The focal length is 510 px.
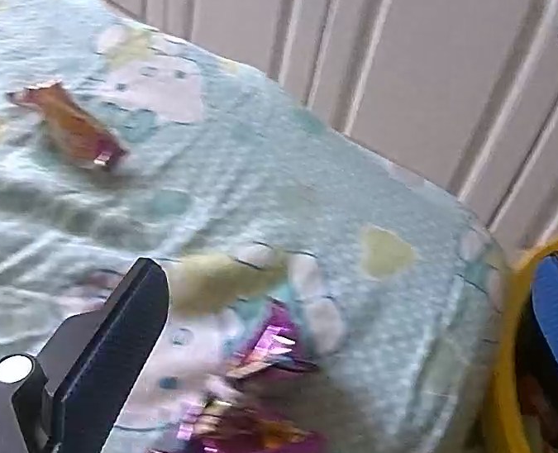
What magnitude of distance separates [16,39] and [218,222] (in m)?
0.226

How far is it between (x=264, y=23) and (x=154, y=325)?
0.872m

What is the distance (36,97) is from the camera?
257mm

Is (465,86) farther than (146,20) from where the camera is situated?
No

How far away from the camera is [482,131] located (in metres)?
0.739

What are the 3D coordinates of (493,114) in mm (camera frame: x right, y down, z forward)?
(325, -165, 712)

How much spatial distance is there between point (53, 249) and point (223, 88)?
16.0 cm

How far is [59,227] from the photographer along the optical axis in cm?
23.5

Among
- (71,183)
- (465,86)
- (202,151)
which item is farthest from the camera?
(465,86)

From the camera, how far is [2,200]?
9.34 inches

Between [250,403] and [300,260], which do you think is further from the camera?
[300,260]

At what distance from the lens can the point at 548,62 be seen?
0.608 metres

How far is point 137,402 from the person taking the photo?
0.190 metres

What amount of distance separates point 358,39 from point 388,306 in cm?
65.0

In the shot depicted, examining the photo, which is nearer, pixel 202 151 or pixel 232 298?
pixel 232 298

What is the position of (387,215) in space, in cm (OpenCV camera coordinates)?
(6.0, -0.6, 28.0)

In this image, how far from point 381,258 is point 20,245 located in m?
0.180

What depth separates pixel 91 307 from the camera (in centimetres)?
21.4

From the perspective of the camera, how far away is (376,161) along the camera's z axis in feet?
1.027

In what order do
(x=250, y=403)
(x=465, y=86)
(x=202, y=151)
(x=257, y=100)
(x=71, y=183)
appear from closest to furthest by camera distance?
(x=250, y=403), (x=71, y=183), (x=202, y=151), (x=257, y=100), (x=465, y=86)

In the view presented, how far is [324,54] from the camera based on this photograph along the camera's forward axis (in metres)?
0.847

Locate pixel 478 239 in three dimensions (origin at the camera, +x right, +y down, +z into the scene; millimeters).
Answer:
(116, 10, 283)

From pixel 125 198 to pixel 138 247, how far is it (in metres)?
0.034
